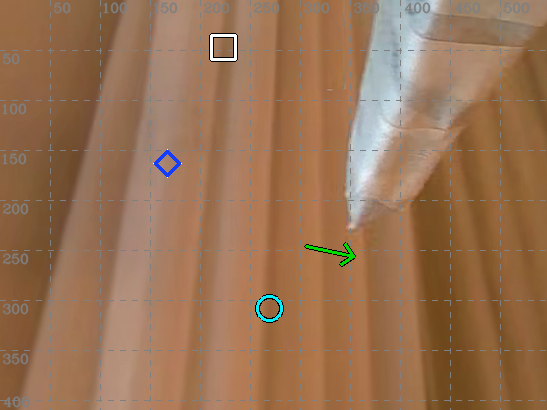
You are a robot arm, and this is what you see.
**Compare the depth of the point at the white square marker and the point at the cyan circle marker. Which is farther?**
The more distant is the point at the white square marker.

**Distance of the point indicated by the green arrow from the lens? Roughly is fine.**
It's roughly 0.52 meters from the lens.

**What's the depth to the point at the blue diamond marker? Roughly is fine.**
The point at the blue diamond marker sits about 0.47 meters away.

